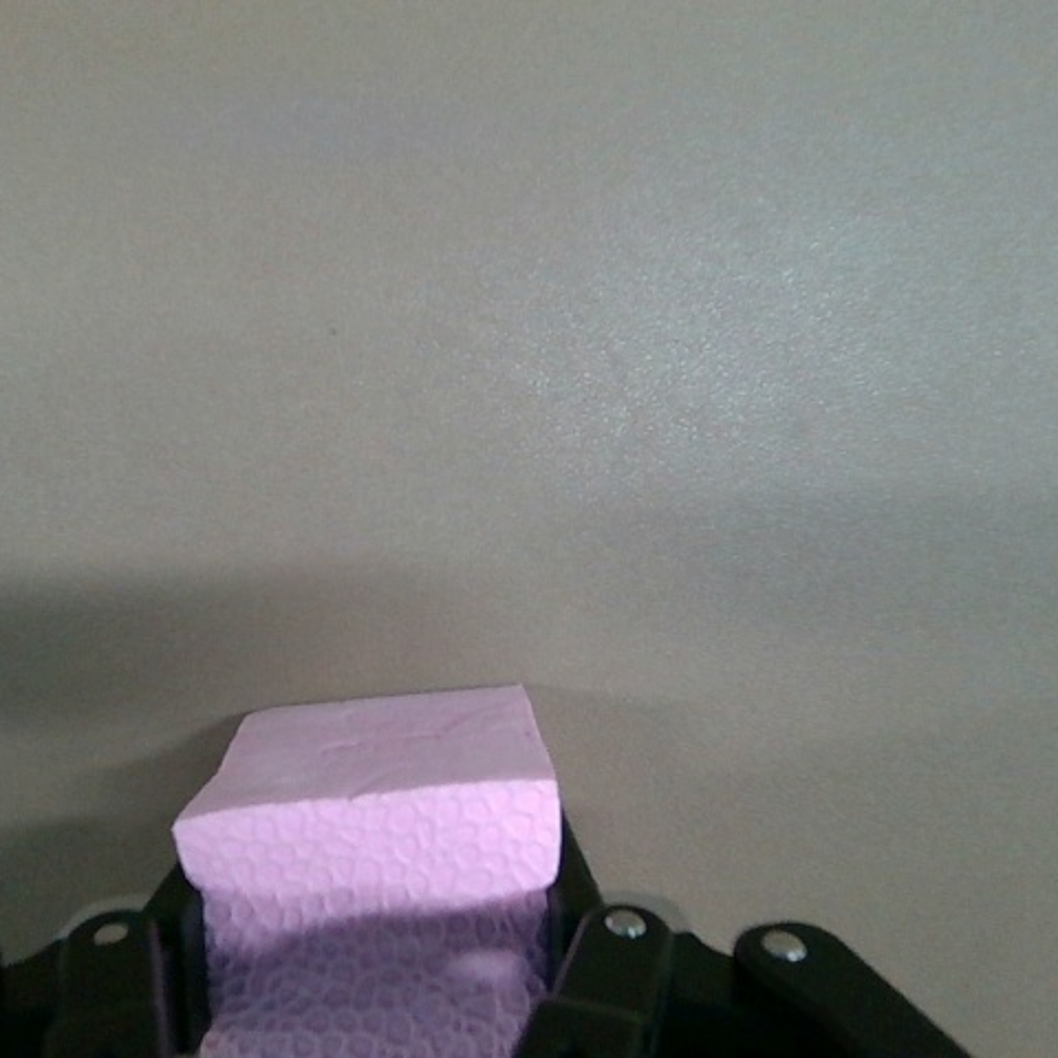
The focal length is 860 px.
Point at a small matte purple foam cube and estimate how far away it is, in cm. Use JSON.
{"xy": [369, 843], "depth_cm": 12.5}
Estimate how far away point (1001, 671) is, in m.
0.20
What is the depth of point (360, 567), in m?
0.19
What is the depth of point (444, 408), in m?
0.19
